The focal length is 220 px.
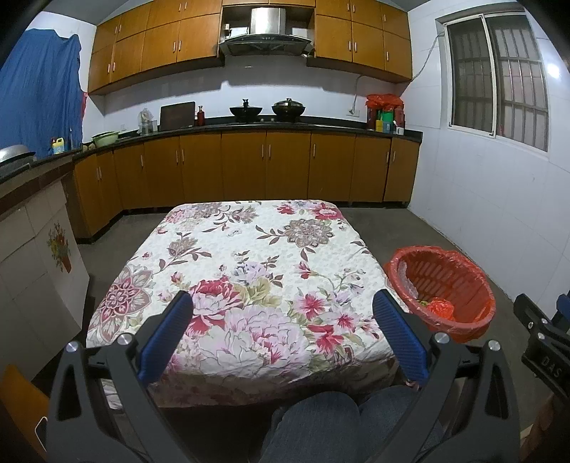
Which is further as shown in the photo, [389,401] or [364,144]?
[364,144]

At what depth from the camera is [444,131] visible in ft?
4.69

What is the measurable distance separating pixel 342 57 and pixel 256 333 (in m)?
2.29

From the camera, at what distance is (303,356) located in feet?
0.82

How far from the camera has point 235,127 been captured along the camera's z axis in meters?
1.64

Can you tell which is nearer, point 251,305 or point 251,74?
point 251,305

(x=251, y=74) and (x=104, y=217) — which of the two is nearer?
(x=104, y=217)

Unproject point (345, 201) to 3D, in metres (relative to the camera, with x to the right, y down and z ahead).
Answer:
(0.596, -0.303, 2.056)

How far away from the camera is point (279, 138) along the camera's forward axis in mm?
1715

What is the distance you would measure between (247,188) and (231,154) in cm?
33.7

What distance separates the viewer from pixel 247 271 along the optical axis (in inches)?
16.01

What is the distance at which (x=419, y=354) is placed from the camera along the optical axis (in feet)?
0.20

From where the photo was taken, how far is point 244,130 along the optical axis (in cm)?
165.6

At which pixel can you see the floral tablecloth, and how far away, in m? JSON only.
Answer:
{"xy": [249, 256], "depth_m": 0.450}

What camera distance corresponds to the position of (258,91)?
1955 millimetres

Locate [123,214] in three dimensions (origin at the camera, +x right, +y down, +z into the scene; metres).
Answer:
(-1.711, -0.197, 1.880)

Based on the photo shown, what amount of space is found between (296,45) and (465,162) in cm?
182.0

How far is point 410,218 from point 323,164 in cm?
103.3
